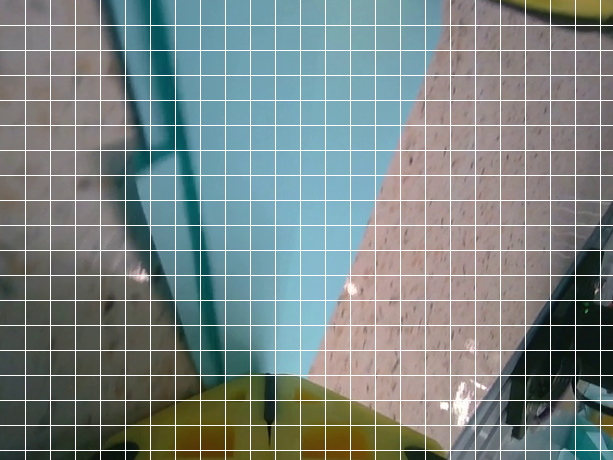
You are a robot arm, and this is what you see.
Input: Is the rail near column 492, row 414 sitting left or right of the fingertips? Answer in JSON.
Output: {"estimate": "right"}
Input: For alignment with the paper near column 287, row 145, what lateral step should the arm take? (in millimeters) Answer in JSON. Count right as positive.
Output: {"right_mm": 3}
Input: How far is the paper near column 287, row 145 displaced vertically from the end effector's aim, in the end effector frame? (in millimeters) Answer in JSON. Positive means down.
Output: {"down_mm": -51}
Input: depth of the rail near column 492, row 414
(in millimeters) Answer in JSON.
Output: {"estimate_mm": 270}
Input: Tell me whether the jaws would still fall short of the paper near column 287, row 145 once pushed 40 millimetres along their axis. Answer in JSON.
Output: {"estimate": false}
